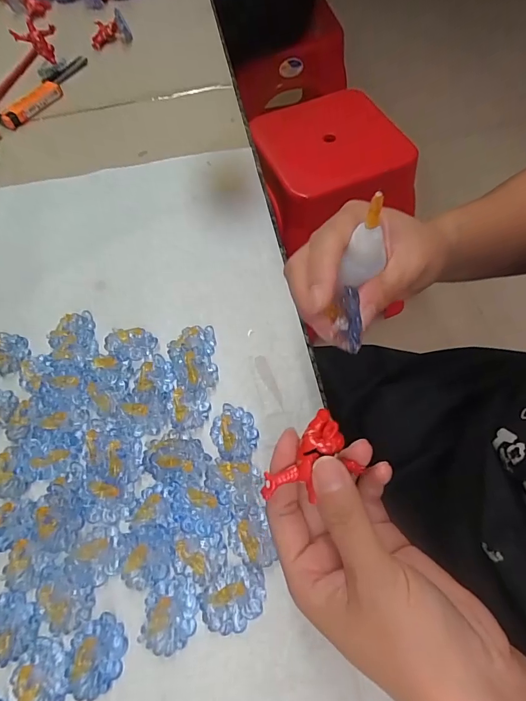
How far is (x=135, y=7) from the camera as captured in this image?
556 millimetres

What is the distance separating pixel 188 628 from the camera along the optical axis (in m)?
0.217

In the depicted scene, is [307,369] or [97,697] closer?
[97,697]

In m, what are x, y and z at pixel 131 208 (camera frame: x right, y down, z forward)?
(-0.124, -0.134, 0.373)

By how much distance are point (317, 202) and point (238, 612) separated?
68.6cm

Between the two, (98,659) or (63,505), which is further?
(63,505)

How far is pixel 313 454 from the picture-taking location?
0.584 feet

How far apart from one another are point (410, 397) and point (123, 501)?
258 millimetres

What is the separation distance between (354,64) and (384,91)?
25.2 cm

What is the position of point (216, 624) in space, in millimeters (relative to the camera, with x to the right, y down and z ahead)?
(-26, 152, 214)

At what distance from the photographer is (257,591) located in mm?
223

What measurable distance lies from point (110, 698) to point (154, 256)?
30.4 centimetres

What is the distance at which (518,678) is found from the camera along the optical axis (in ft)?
0.480

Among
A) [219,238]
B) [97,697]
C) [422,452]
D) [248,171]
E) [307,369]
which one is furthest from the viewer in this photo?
[248,171]

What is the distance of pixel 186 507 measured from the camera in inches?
9.54

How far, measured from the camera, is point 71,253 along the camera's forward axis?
36.3cm

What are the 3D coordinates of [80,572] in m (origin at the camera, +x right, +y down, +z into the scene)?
(-0.107, 0.130, 0.227)

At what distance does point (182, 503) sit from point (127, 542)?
0.040 m

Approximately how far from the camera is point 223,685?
206 millimetres

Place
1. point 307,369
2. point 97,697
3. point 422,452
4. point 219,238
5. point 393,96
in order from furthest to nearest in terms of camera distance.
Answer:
point 393,96
point 219,238
point 422,452
point 307,369
point 97,697

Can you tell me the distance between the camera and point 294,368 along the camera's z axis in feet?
0.950

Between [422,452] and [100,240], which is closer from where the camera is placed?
[422,452]
